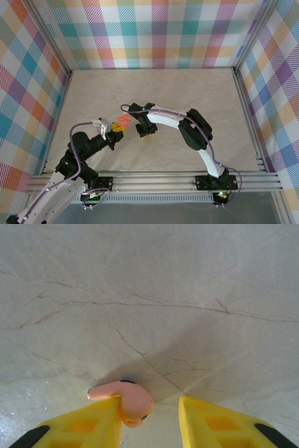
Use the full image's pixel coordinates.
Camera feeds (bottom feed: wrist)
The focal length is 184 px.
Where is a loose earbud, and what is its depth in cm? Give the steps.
Pixel: (126, 401)
Opposite edges: (104, 384), (147, 415)
Apparent size = √((147 − 104)² + (415 − 384)²) = 53 px
Actual size ≈ 2.5 cm
Depth = focal length × actual size ÷ apparent size = 184 × 2.5 ÷ 53 = 8.7 cm
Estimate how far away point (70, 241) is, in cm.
6.6
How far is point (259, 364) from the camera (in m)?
0.081
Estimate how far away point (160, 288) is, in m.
0.071
